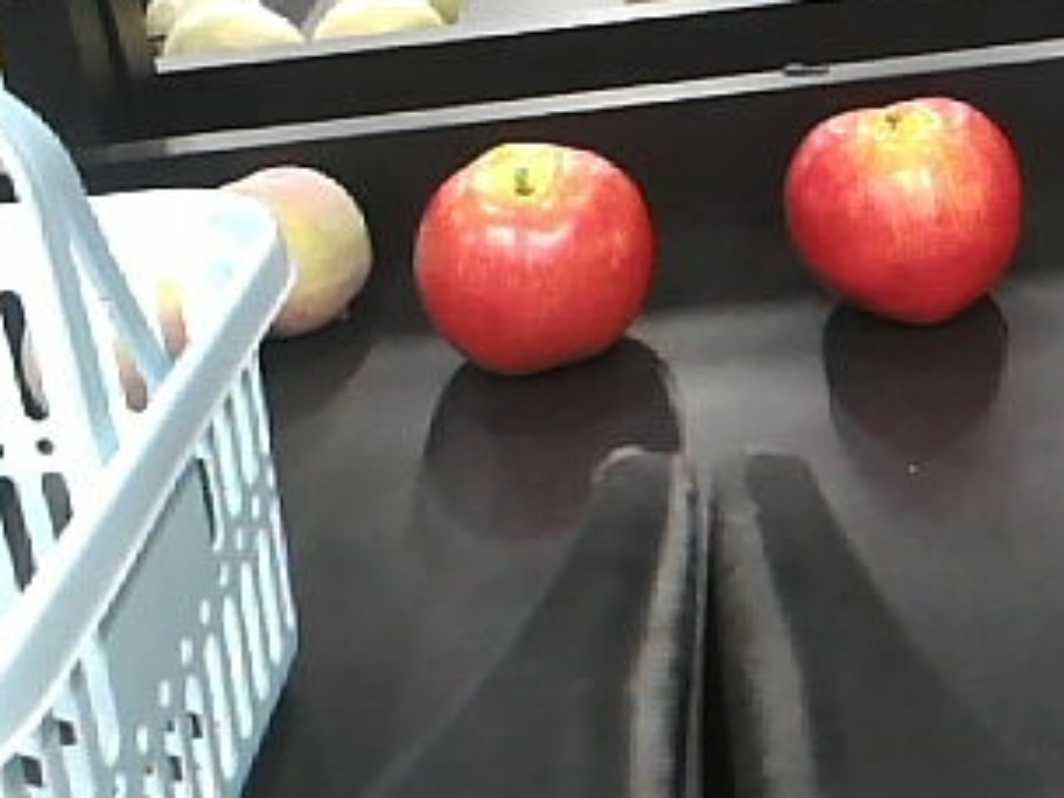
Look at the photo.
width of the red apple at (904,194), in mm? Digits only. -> 96
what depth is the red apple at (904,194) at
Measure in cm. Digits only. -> 68.8
